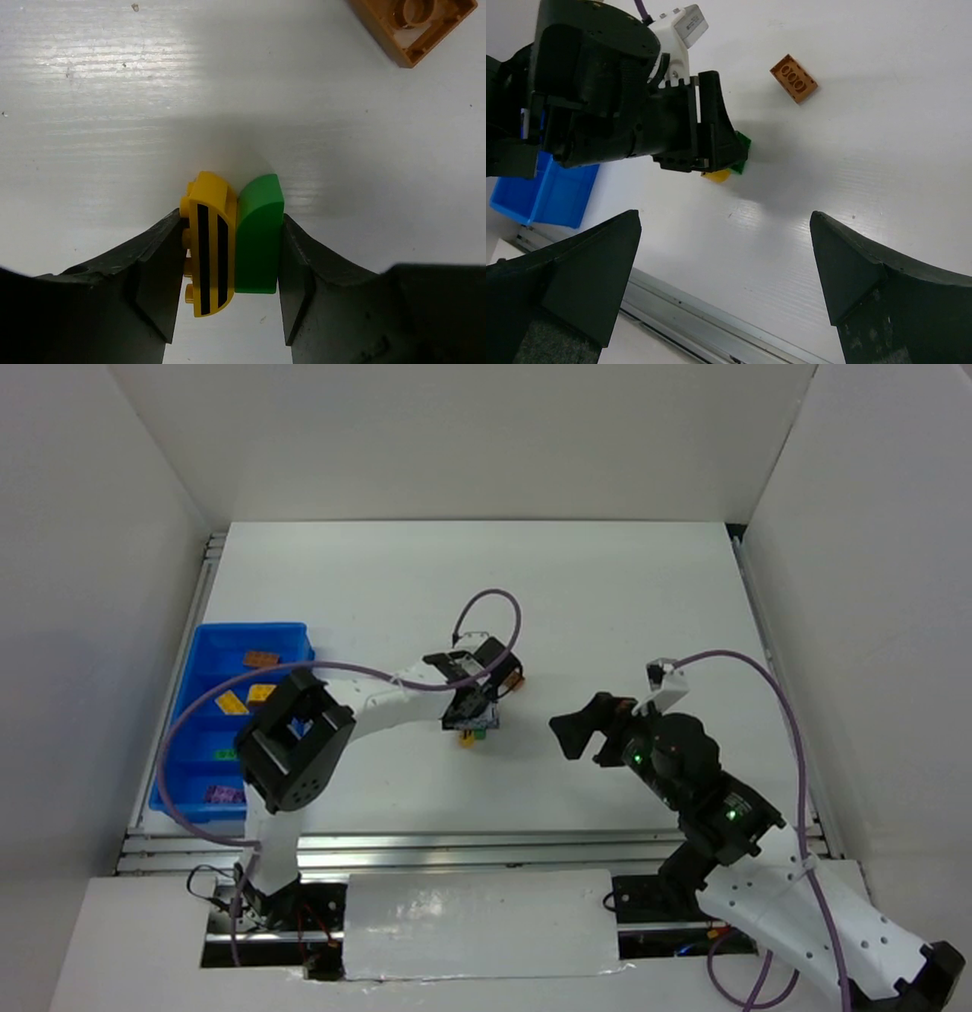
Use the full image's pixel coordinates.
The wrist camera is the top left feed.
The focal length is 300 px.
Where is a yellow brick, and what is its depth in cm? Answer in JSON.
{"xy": [206, 251], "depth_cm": 12.9}
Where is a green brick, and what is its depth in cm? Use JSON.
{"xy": [256, 235], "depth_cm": 12.5}
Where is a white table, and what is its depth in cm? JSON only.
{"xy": [113, 91], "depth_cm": 13.0}
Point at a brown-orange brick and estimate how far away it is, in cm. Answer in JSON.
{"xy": [414, 23], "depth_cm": 11.8}
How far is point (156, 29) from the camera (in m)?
0.122
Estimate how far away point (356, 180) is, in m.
0.153
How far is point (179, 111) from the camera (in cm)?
13.5
